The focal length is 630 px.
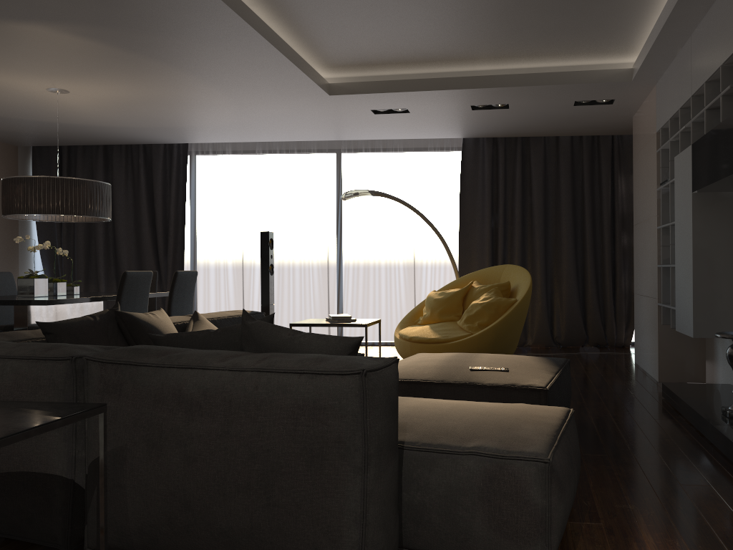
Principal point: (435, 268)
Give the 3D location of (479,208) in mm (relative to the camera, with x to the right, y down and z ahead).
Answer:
(522, -728, 7552)

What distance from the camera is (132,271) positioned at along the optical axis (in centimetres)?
479

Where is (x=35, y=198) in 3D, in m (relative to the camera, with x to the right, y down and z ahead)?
(-3.15, -0.56, 4.96)

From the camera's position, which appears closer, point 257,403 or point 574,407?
point 257,403

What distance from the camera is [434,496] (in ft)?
6.61

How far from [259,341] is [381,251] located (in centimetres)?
570

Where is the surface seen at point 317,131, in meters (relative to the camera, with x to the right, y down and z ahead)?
(-1.31, -1.52, 6.99)

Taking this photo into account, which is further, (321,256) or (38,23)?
(321,256)

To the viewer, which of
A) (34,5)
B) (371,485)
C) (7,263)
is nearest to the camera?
(371,485)

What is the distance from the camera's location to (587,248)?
7.45m

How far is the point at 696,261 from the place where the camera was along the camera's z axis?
416 cm

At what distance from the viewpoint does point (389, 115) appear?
248 inches

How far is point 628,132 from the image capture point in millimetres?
7134

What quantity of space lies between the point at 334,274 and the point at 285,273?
621 mm

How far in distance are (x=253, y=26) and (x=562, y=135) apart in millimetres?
4227

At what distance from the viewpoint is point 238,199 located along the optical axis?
316 inches

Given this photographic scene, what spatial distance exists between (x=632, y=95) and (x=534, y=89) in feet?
3.05

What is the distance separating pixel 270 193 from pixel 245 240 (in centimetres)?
69

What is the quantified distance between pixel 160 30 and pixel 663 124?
147 inches

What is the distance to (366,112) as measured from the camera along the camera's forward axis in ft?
20.2

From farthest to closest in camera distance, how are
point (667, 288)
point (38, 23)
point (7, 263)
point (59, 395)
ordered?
point (7, 263) > point (667, 288) > point (38, 23) > point (59, 395)

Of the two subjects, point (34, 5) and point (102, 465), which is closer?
point (102, 465)

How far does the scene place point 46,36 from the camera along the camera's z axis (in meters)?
4.13
